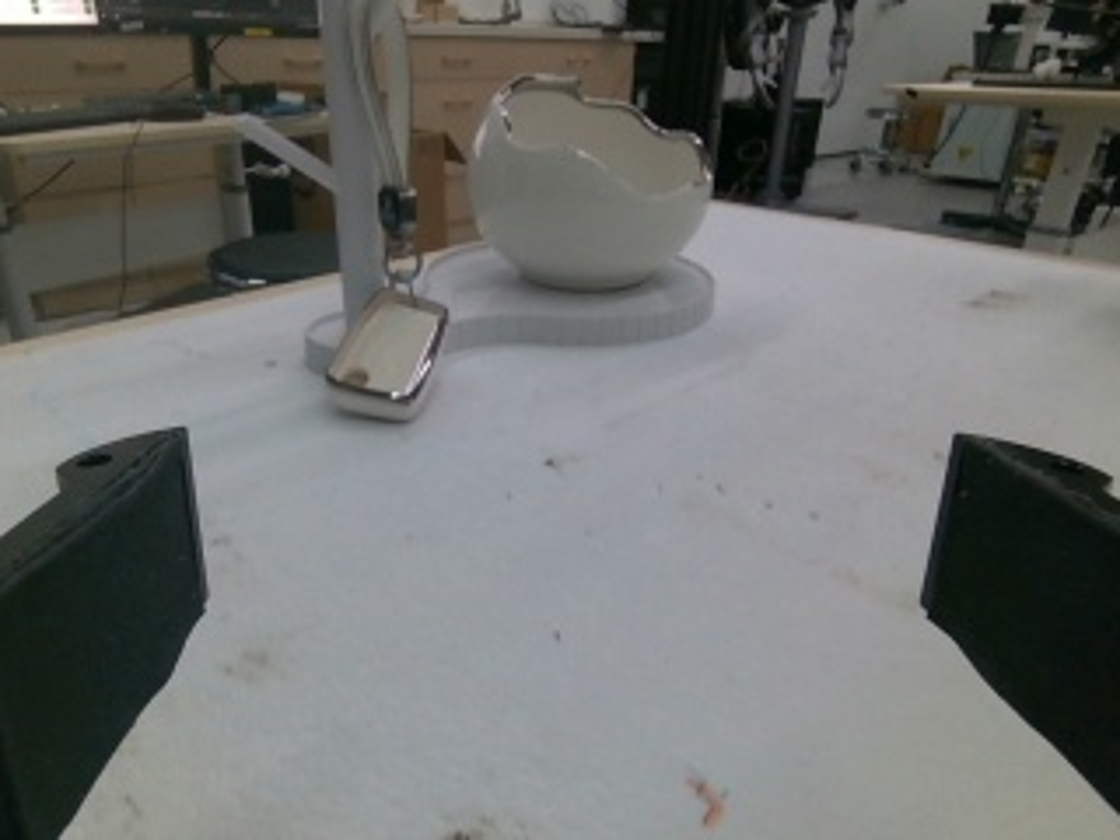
how wide the bowl at (589, 176) is? Tell me briefly. Probably around 12.4 centimeters.
please estimate depth for the bowl at (589, 176)
Tell me briefly. I'd estimate 36.8 centimeters.
